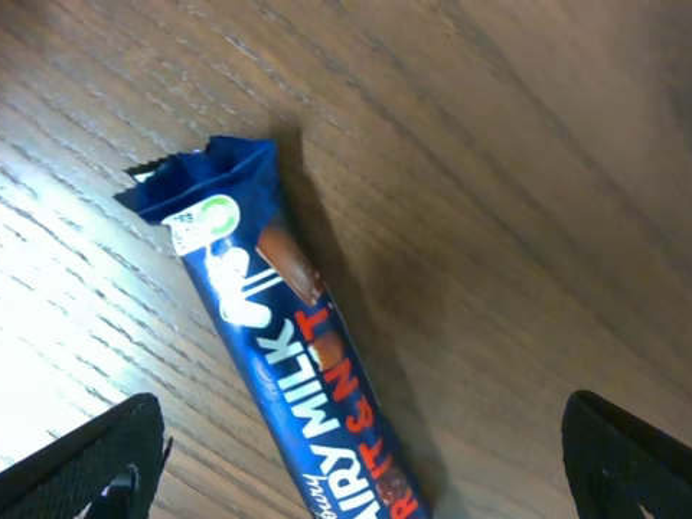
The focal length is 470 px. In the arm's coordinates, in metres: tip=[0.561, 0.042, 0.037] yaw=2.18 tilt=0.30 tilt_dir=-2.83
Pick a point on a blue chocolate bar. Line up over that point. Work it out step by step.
Blue chocolate bar: pixel (283, 359)
Spot straight below the gripper: (346, 376)
Error right in the picture ≈ -0.017 m
Error up in the picture ≈ 0.006 m
Picture right, in the arm's axes = (cos(yaw), sin(yaw)) = (cos(2.18), sin(2.18)) = (-0.572, 0.820)
Picture up, in the arm's axes = (-sin(yaw), cos(yaw)) = (-0.820, -0.572)
Move = error right × picture right + error up × picture up = -0.017 × (-0.572, 0.820) + 0.006 × (-0.820, -0.572) = (0.005, -0.017) m
Goal = tip + move = (0.561, 0.042) + (0.005, -0.017) = (0.566, 0.025) m
Distance to move = √(0.005² + (-0.017)²) = 0.018 m
Already lined up (within 0.02 m)? 0.018 < 0.02, so yes
